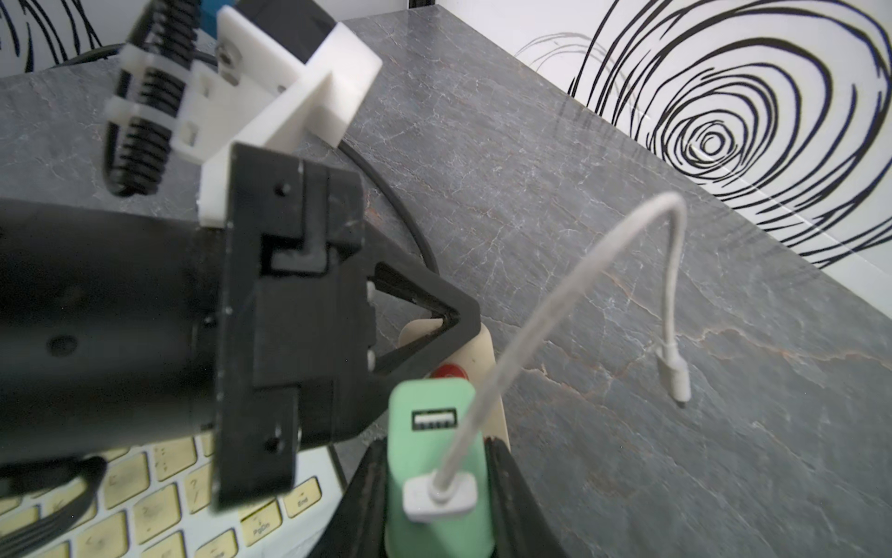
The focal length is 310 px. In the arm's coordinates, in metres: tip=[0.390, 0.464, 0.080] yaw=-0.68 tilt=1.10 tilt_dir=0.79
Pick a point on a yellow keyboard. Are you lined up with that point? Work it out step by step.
Yellow keyboard: at (150, 516)
Going straight down, the gripper lands at: (438, 455)
Offset right in the image ~ -0.103 m
Offset up in the image ~ -0.014 m
Image right, in the arm's axes = (cos(yaw), sin(yaw)) = (cos(-0.68), sin(-0.68)) = (0.778, -0.629)
Image up, in the arm's axes = (-sin(yaw), cos(yaw)) = (0.629, 0.778)
Move = offset right * image right + offset up * image up = -0.103 * (0.778, -0.629) + (-0.014) * (0.629, 0.778) = (-0.089, 0.054) m
Goal = tip + move = (0.390, 0.464) + (-0.089, 0.054) = (0.301, 0.518) m
Length of the move = sqrt((-0.089)**2 + 0.054**2) = 0.104 m
Lined up (within 0.02 m)? 0.104 >= 0.02, so no
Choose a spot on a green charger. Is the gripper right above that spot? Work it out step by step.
Green charger: at (429, 403)
Going straight down, the gripper lands at: (438, 455)
Offset right in the image ~ -0.005 m
Offset up in the image ~ 0.010 m
Image right, in the arm's axes = (cos(yaw), sin(yaw)) = (cos(-0.68), sin(-0.68)) = (0.778, -0.629)
Image up, in the arm's axes = (-sin(yaw), cos(yaw)) = (0.629, 0.778)
Move = offset right * image right + offset up * image up = -0.005 * (0.778, -0.629) + 0.010 * (0.629, 0.778) = (0.002, 0.011) m
Goal = tip + move = (0.390, 0.464) + (0.002, 0.011) = (0.392, 0.475) m
Length of the move = sqrt(0.002**2 + 0.011**2) = 0.011 m
Lined up (within 0.02 m)? 0.011 < 0.02, so yes
